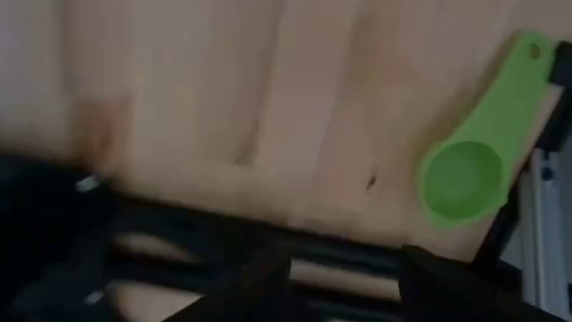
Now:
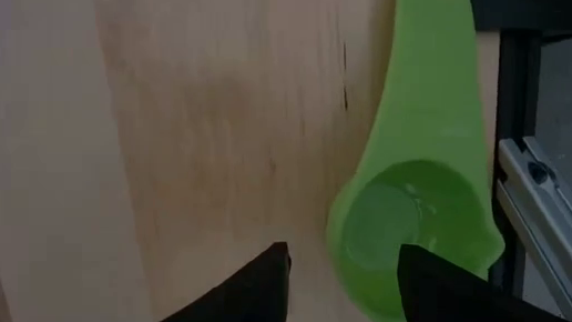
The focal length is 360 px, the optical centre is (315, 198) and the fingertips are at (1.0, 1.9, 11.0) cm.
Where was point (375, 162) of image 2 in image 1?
[460, 136]
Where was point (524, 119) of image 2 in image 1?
[557, 141]
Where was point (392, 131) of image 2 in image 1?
[474, 126]
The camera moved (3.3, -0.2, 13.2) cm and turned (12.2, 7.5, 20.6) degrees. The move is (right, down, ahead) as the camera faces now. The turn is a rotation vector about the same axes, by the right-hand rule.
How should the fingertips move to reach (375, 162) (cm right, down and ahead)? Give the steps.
In image 1: (460, 136)
Lens distortion: small
Without the rotation = (460, 136) rotated by (-12.2, -7.5, -20.6) degrees = (390, 177)
Shift in x = 390 - 375 = 15 px
Pixels from centre = 390 - 315 = 75 px
Depth = (focal length × move right - pixels from centre × move ahead) / shift = (360 × 3.3 - 75 × 13.2) / 15 = (1188 - 990) / 15 = 198 / 15 = 13.2 cm
Right of the camera = (x - centre x) × depth / focal length = (375 - 315) × 13.2 / 360 = 2.2 cm
Down from the camera = (y - centre y) × depth / focal length = (162 - 198) × 13.2 / 360 = -1.3 cm
Offset = (right, down, depth) - fingertips = (2.2, -1.3, 13.2) - (1.0, 1.9, 11.0) = (1.2, -3.2, 2.2) cm
If I closed now, would that point be between the fingertips? no
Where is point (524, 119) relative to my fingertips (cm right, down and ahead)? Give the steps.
In image 1: (557, 141)
Lens distortion: small
Without the rotation = (557, 141) rotated by (-12.2, -7.5, -20.6) degrees = (470, 152)
Shift in x = 470 - 524 = -54 px
Pixels from centre = 470 - 315 = 155 px
Depth = (focal length × move right - pixels from centre × move ahead) / shift = (360 × 3.3 - 155 × 13.2) / (-54) = (1188 - 2046) / (-54) = -858 / (-54) = 15.9 cm
Right of the camera ≈ 9.4 cm
Down from the camera ≈ -3.5 cm
Offset = (right, down, depth) - fingertips = (9.4, -3.5, 15.9) - (1.0, 1.9, 11.0) = (8.4, -5.4, 4.9) cm
If I closed now, would that point be between the fingertips? no
